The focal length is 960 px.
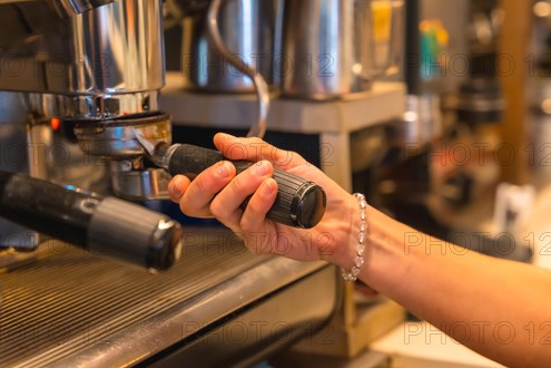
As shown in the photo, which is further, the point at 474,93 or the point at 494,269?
the point at 474,93

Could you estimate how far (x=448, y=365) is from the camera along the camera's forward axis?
3.28 feet

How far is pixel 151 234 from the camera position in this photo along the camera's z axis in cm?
53

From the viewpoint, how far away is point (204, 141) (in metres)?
0.97

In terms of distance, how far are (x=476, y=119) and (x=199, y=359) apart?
915 mm

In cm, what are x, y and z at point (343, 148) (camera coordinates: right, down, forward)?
(7, -3, 94)

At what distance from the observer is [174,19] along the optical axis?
3.08 ft

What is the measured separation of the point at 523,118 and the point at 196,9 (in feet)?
3.74

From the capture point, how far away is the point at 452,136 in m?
1.61

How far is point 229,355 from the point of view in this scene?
30.5 inches

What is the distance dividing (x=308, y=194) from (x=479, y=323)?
324 millimetres

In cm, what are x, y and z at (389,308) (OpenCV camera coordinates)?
(13, 14, 108)

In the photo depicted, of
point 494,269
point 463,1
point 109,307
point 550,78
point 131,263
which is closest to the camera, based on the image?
point 131,263

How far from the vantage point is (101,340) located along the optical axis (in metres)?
0.67

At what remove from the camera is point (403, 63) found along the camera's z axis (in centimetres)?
135

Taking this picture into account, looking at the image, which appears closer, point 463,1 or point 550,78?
point 463,1

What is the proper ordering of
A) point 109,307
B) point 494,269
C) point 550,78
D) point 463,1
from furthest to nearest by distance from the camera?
point 550,78 > point 463,1 > point 494,269 > point 109,307

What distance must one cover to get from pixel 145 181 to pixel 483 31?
1118 millimetres

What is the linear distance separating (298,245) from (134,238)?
10.5 inches

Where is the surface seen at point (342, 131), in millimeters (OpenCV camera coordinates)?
(65, -51, 930)

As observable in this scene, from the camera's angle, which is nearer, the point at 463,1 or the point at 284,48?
the point at 284,48

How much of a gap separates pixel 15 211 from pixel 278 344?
33cm

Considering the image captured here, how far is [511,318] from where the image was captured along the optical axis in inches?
34.4
